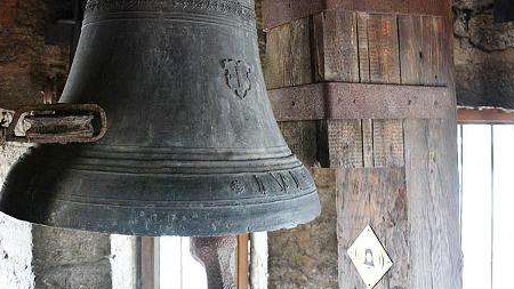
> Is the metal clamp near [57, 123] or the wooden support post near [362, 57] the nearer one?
The metal clamp.
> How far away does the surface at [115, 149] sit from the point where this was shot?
Approximately 276 centimetres.
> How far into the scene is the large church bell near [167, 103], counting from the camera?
Approximately 286 centimetres.
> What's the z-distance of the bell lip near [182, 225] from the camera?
Approximately 266 centimetres.
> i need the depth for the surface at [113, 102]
Approximately 287 centimetres.
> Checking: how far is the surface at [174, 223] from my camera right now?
Approximately 265 centimetres.
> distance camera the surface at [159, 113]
Approximately 284 centimetres.
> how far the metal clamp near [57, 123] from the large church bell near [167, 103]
Approximately 37 centimetres.
